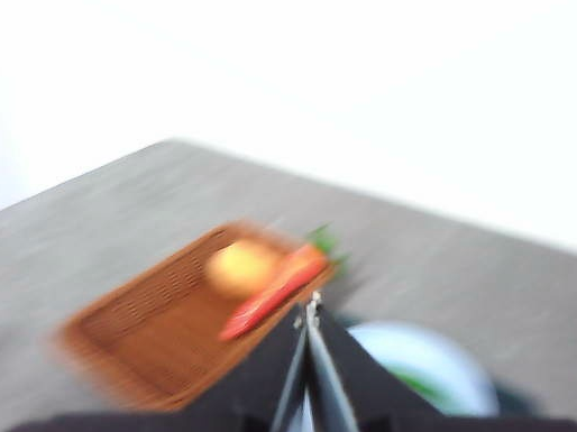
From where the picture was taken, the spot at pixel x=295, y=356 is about 10 cm away.
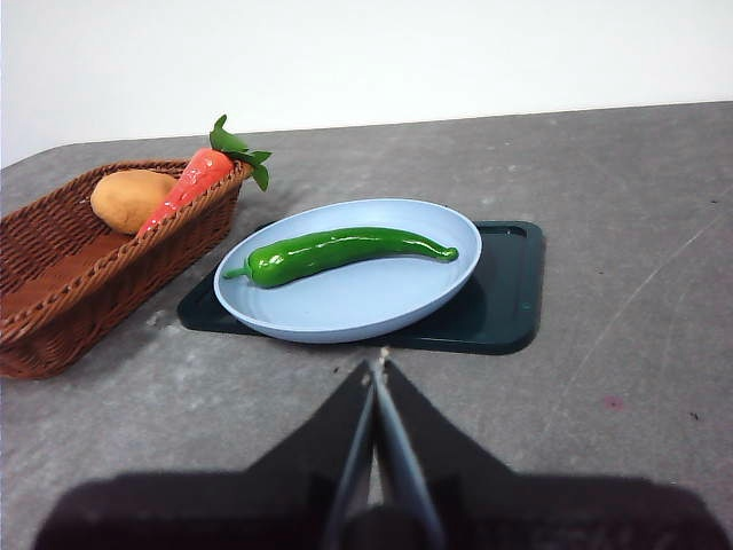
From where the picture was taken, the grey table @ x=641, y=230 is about 41 cm away.
